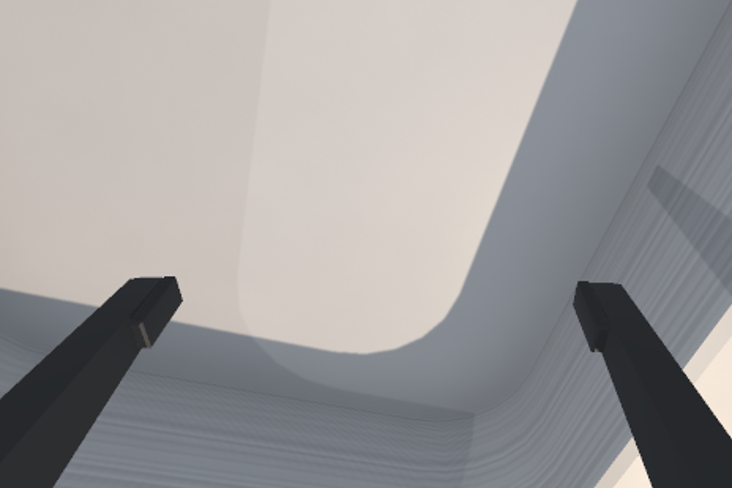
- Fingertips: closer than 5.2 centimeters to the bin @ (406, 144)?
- No.
